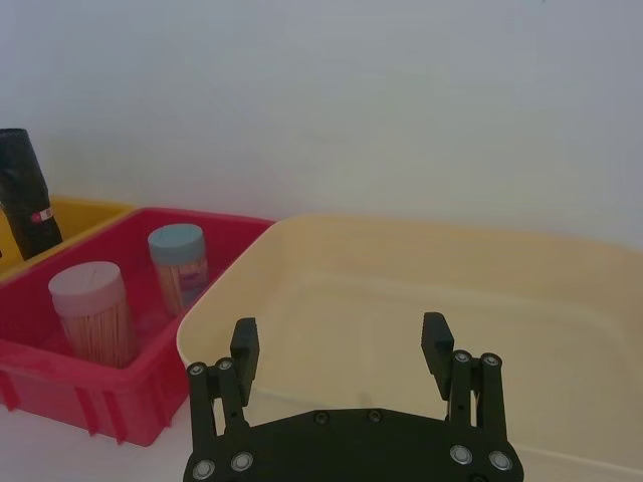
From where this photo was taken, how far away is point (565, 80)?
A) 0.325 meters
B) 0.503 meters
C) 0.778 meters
A
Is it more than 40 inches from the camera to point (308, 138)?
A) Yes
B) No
B
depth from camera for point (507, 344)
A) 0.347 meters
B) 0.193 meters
A
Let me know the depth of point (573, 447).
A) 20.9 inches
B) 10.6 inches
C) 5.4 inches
B
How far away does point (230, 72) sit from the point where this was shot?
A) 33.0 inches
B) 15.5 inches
B
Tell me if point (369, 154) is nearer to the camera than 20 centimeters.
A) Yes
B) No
B
